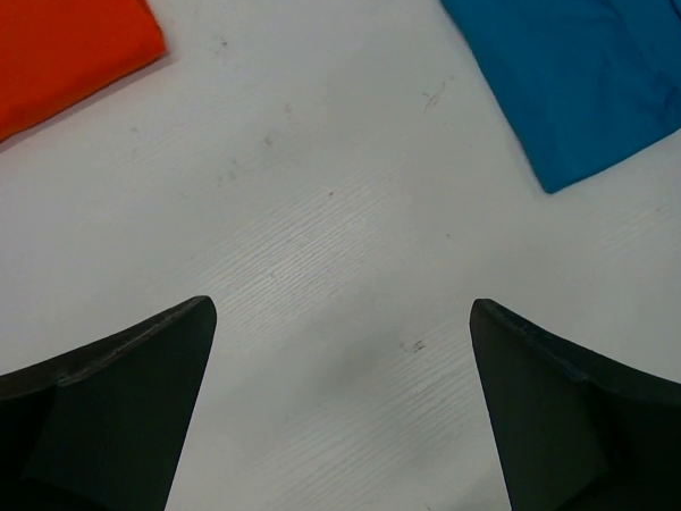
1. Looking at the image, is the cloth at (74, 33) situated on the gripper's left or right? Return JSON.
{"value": "left"}
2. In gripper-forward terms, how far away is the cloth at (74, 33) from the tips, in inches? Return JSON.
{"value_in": 9.5}
